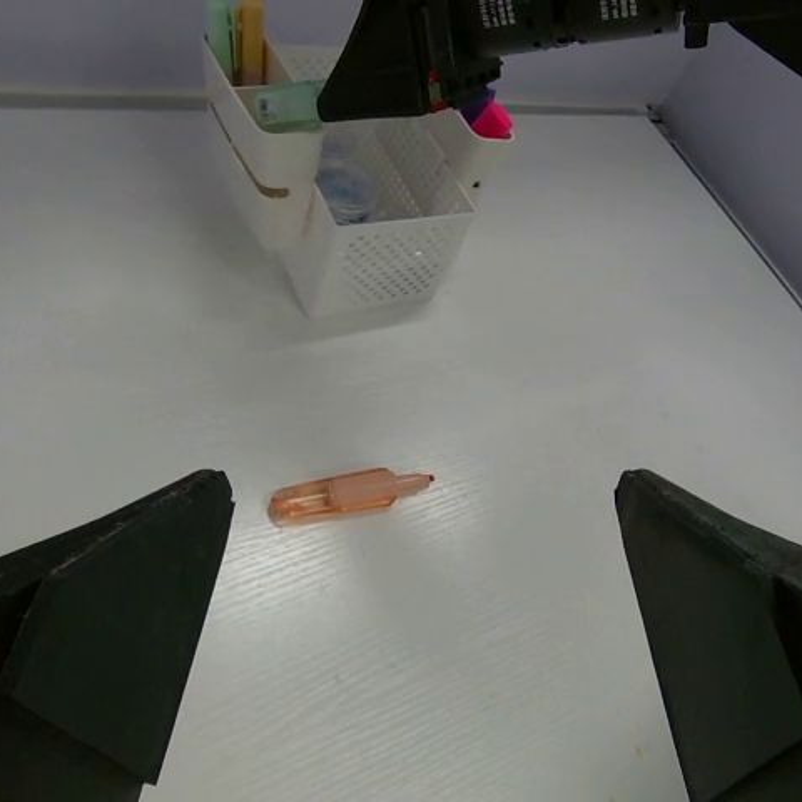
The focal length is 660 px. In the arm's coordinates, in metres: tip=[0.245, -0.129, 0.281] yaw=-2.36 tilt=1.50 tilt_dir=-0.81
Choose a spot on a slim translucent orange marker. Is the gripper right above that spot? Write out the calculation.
Slim translucent orange marker: at (306, 502)
Going straight down, the gripper lands at: (274, 705)
Offset right in the picture ≈ 0.002 m
Offset up in the picture ≈ 0.121 m
Picture right, in the arm's axes = (cos(yaw), sin(yaw)) = (cos(-2.36), sin(-2.36)) = (-0.710, -0.704)
Picture up, in the arm's axes = (-sin(yaw), cos(yaw)) = (0.704, -0.710)
Move = offset right × picture right + offset up × picture up = 0.002 × (-0.710, -0.704) + 0.121 × (0.704, -0.710) = (0.084, -0.087) m
New position = tip + move = (0.245, -0.129) + (0.084, -0.087) = (0.329, -0.216) m
Distance to move = √(0.084² + (-0.087)²) = 0.121 m
Lined up (within 0.02 m)? 0.121 ≥ 0.02, so no
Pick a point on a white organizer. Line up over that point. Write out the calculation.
White organizer: at (430, 166)
Going straight down, the gripper lands at: (274, 705)
Offset right in the picture ≈ 0.056 m
Offset up in the picture ≈ 0.390 m
Picture right, in the arm's axes = (cos(yaw), sin(yaw)) = (cos(-2.36), sin(-2.36)) = (-0.710, -0.704)
Picture up, in the arm's axes = (-sin(yaw), cos(yaw)) = (0.704, -0.710)
Move = offset right × picture right + offset up × picture up = 0.056 × (-0.710, -0.704) + 0.390 × (0.704, -0.710) = (0.235, -0.316) m
New position = tip + move = (0.245, -0.129) + (0.235, -0.316) = (0.480, -0.445) m
Distance to move = √(0.235² + (-0.316)²) = 0.394 m
Already lined up (within 0.02 m)? 0.394 ≥ 0.02, so no
